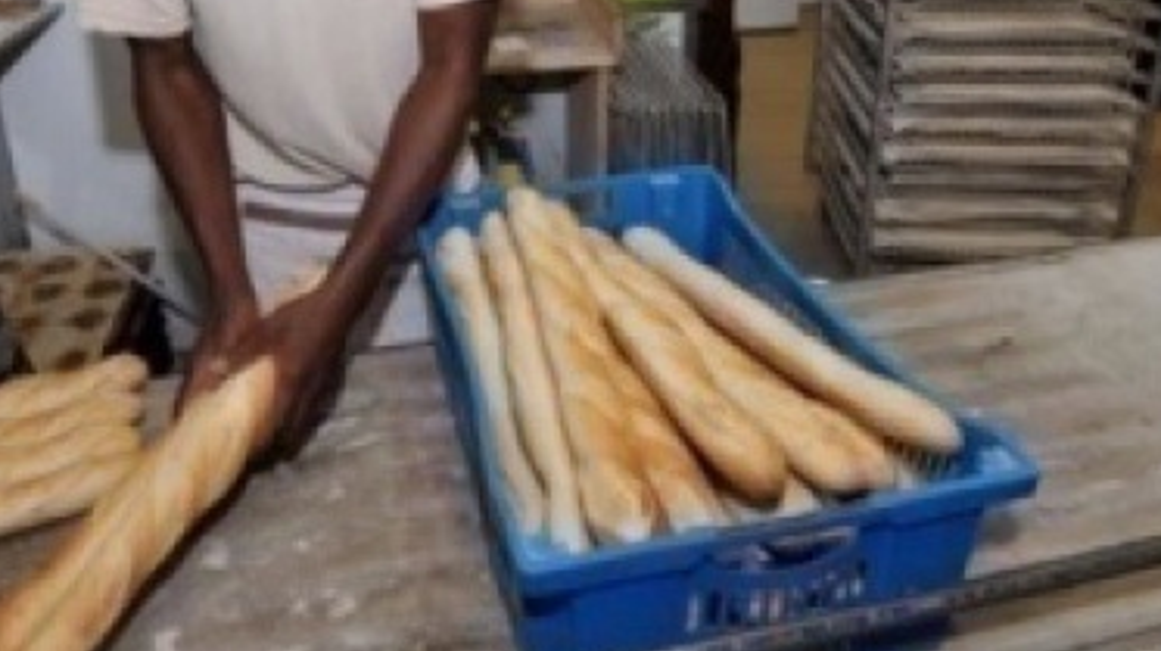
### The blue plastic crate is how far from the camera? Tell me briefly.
Close to 107.2 centimeters.

